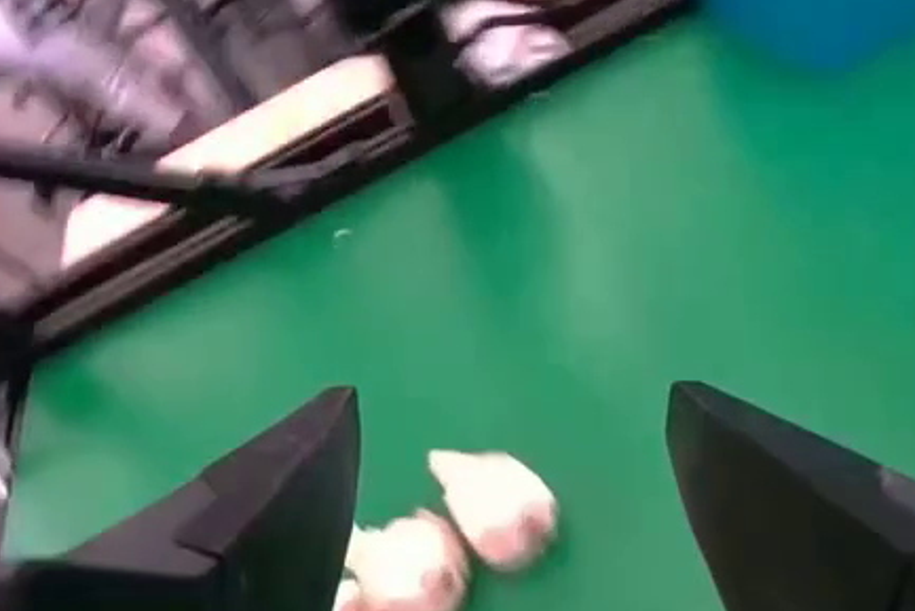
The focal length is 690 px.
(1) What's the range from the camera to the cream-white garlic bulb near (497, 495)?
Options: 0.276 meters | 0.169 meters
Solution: 0.276 meters
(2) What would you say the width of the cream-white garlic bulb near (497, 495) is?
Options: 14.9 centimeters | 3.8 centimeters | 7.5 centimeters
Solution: 3.8 centimeters
